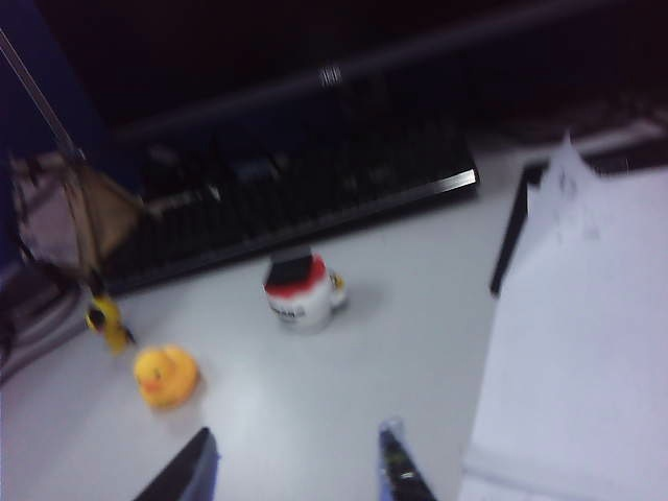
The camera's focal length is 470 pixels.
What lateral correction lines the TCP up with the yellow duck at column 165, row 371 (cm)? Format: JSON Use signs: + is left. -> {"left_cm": 12.5}
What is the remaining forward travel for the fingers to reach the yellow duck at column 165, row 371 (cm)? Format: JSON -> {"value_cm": 19.1}
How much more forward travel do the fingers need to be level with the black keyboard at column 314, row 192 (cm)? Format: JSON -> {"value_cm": 41.2}
